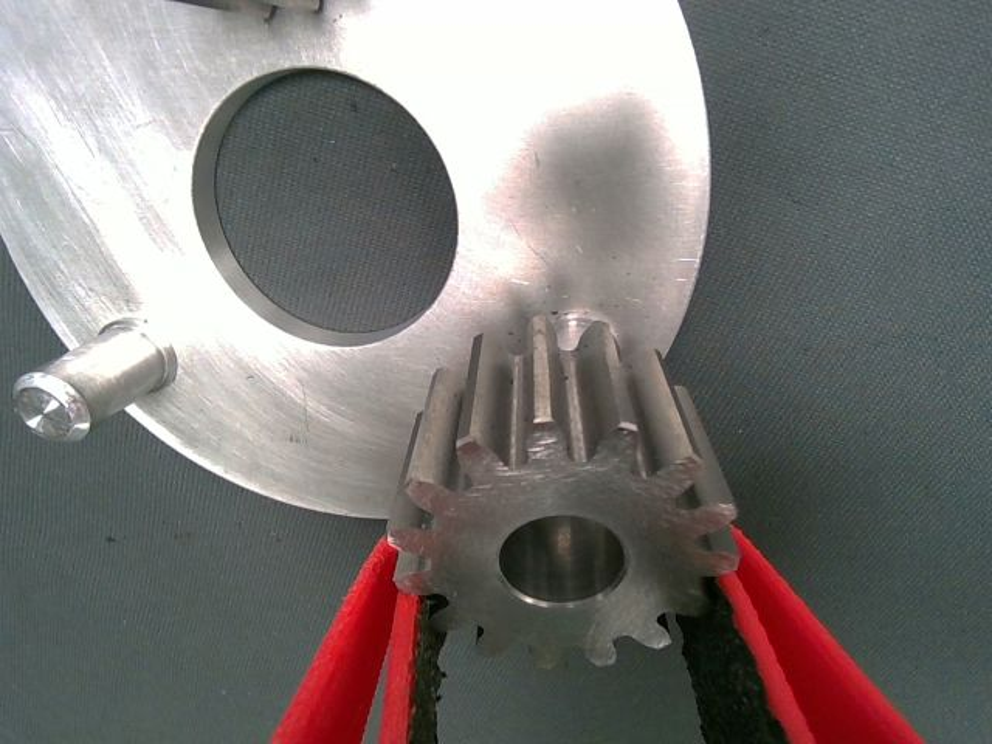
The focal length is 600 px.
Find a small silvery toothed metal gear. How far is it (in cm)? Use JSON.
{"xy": [563, 510], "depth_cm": 6.8}
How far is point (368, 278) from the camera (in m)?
0.116
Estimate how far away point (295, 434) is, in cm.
12.8
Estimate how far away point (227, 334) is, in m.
0.120
